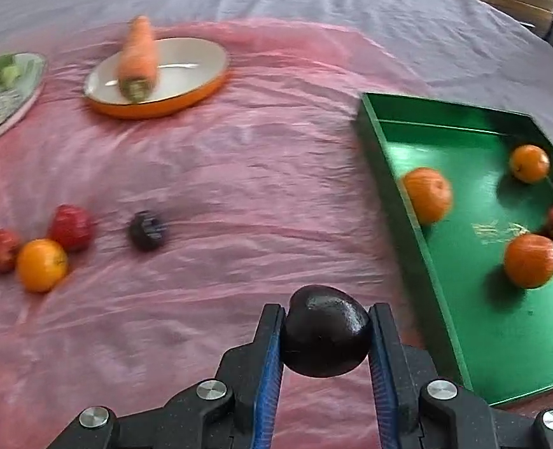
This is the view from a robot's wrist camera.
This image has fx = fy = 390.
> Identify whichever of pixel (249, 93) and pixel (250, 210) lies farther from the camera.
Pixel (249, 93)
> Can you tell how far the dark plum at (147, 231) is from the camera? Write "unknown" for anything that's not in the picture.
0.263 m
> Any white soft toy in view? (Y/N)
N
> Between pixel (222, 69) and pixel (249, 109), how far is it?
0.074 m
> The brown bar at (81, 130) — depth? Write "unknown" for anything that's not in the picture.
unknown
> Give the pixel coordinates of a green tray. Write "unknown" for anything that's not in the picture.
(512, 346)
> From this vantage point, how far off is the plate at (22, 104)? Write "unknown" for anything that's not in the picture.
0.361 m
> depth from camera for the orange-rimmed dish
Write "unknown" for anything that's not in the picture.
0.368 m
